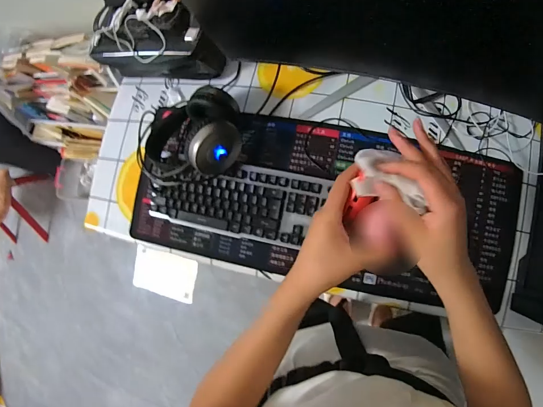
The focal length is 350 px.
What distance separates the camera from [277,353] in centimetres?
34.4

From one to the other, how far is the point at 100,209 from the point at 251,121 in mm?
433

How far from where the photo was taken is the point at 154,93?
0.763 meters

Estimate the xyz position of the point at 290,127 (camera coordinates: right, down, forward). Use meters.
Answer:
(0.033, -0.144, 0.661)

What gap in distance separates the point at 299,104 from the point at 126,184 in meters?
0.419

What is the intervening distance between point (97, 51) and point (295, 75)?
1.517ft

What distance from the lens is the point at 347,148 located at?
61.8 cm

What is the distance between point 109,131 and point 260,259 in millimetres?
500

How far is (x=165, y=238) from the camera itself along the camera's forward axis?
0.711 meters

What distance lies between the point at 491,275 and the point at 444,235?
36.4cm

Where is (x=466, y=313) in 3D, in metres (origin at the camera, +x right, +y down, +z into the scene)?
(0.179, 0.102, 0.278)

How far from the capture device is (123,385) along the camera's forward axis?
185.8 centimetres

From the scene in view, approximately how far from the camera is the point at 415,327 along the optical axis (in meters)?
0.659

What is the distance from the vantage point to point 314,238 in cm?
33.3

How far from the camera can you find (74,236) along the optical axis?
1.825 metres

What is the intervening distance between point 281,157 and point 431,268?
1.361 feet

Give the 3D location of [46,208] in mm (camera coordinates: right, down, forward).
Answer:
(-1511, -3, 1992)

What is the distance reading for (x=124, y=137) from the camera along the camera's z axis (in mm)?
773
